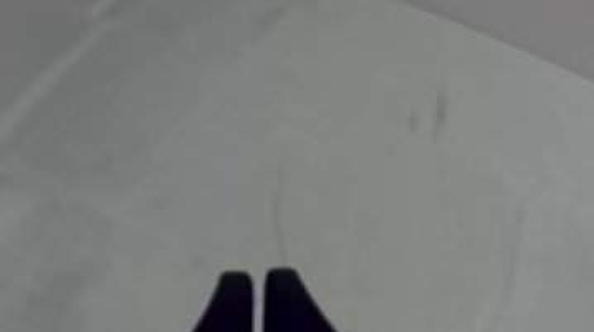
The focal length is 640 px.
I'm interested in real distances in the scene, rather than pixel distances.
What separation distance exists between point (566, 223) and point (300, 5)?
0.316 metres

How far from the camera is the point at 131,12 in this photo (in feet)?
1.699

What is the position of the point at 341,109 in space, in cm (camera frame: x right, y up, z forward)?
(3.4, 4.3, 49.0)

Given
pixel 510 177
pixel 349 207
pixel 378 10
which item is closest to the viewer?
pixel 349 207

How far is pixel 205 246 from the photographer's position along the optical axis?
0.362m

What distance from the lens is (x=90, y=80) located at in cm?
44.0

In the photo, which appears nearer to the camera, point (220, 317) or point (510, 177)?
point (220, 317)

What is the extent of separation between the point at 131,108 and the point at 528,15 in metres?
0.436

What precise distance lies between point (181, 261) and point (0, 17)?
0.274 meters

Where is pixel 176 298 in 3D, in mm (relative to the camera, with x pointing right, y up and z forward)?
(-63, -70, 330)

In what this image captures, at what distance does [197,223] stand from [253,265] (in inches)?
1.63

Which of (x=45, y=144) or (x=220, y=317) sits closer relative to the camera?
(x=220, y=317)

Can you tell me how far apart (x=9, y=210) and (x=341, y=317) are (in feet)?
0.651

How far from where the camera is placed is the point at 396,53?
22.91 inches

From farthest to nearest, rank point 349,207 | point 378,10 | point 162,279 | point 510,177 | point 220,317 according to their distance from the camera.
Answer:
point 378,10 → point 510,177 → point 349,207 → point 162,279 → point 220,317

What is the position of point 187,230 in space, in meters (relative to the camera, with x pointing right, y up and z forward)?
(-0.063, -0.037, 0.367)

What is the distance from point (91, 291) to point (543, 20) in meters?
0.539

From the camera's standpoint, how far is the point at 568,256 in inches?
17.28

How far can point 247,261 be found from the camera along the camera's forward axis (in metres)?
0.364

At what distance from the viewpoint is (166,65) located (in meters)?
0.475

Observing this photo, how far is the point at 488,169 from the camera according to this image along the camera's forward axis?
489mm

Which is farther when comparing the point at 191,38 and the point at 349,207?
the point at 191,38

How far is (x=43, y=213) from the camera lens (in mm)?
345
